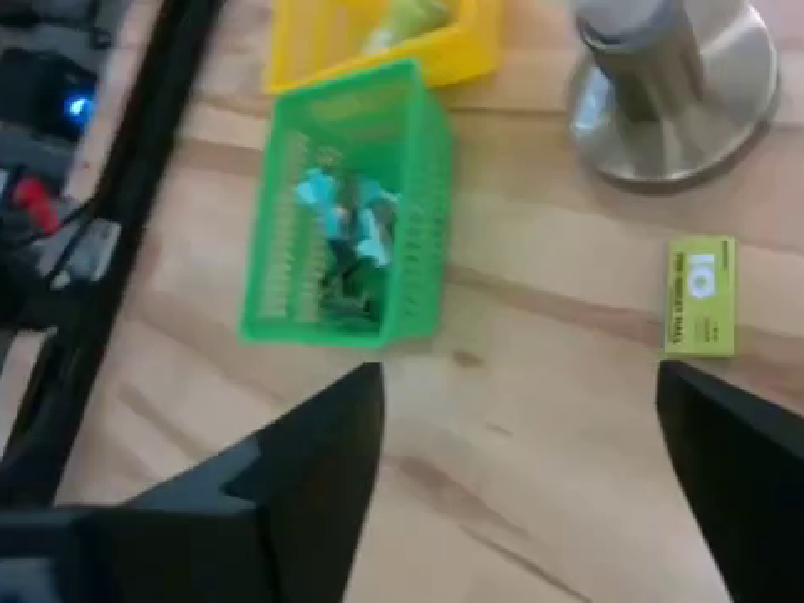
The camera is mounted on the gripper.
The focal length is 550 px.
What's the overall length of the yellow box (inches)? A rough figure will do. 2 inches
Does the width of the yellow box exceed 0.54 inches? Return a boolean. True
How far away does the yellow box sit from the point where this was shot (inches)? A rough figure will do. 9 inches
